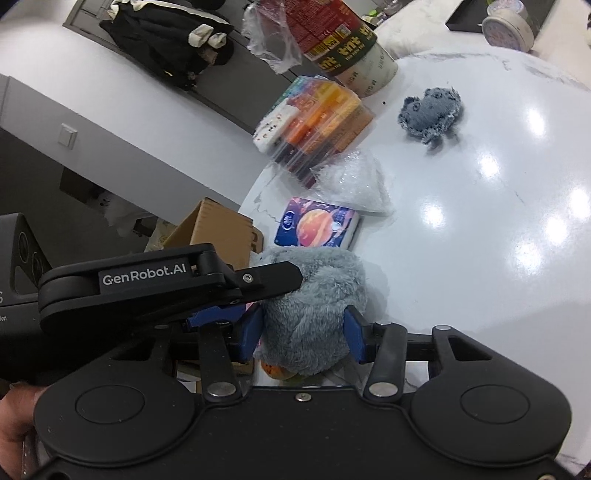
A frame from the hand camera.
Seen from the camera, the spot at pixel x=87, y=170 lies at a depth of 83.4cm.
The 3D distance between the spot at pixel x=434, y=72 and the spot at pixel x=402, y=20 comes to 102.4cm.
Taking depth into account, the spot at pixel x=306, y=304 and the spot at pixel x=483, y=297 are 10.8cm apart.
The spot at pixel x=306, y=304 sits 14.0cm from the camera.
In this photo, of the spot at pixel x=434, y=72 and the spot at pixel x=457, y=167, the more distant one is the spot at pixel x=434, y=72.
